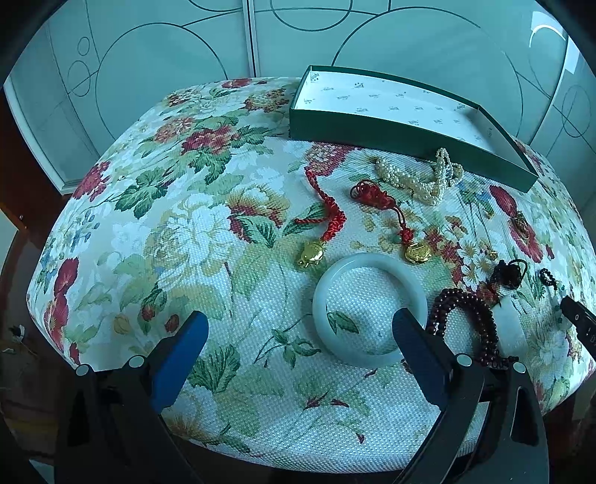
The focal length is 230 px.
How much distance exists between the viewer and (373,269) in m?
0.140

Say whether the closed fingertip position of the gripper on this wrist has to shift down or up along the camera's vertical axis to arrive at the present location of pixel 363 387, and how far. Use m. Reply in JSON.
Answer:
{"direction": "down", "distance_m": 0.040}

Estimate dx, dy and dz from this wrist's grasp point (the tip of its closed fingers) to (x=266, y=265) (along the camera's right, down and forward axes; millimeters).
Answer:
(-21, -24, 13)

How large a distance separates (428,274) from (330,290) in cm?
6.9

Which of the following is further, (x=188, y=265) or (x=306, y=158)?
(x=306, y=158)

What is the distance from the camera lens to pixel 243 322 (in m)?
0.124

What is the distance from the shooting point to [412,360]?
0.277ft

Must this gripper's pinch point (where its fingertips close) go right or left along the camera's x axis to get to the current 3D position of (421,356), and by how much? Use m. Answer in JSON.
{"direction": "right", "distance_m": 0.050}

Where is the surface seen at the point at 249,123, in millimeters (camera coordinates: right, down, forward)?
(-61, -151, 238)

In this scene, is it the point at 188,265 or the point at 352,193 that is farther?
the point at 352,193

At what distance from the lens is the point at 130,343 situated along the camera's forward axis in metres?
0.112

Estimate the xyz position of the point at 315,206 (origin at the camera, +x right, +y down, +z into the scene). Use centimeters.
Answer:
(1.1, -3.2, 16.7)

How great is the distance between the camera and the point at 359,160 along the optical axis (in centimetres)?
19.8

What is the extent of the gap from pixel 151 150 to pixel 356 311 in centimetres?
29.4

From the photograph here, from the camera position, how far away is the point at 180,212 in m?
0.168

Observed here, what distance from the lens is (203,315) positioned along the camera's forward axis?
0.347ft

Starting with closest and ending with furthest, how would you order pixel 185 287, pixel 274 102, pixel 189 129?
pixel 185 287 → pixel 189 129 → pixel 274 102

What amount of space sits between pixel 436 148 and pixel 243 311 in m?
0.229

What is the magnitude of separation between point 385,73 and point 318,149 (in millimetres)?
322

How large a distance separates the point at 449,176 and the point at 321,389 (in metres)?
0.211

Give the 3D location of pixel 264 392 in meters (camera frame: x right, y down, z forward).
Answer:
(-0.019, 0.076, 0.103)

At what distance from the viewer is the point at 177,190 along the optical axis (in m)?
0.183

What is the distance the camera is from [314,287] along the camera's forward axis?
0.444 feet

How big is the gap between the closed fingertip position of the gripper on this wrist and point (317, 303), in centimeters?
1.3

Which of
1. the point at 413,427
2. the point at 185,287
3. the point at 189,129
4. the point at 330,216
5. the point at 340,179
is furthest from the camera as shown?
the point at 189,129
